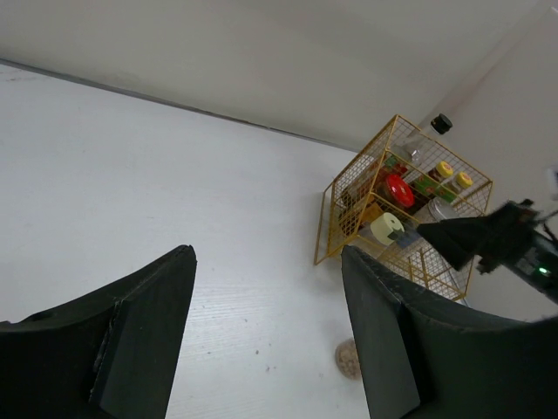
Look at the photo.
> Which is closer to the camera if you compare the surface at [342, 82] and the surface at [99, 27]?
The surface at [99, 27].
> Camera distance of the surface at [516, 80]? Use metres.
0.819m.
> i need the depth for the surface at [155, 127]
Use metres.
0.625m.
> Which is closer: the surface at [93, 243], the surface at [53, 113]?
The surface at [93, 243].
> How much distance separates the camera from the surface at [169, 141]? Use metres.
0.623m.
> How much distance lies between the surface at [53, 113] and the surface at [93, 243], point to point? Use metres.
0.240m.
> distance the surface at [155, 127] and the surface at [342, 82]
Use metres.
0.437m.
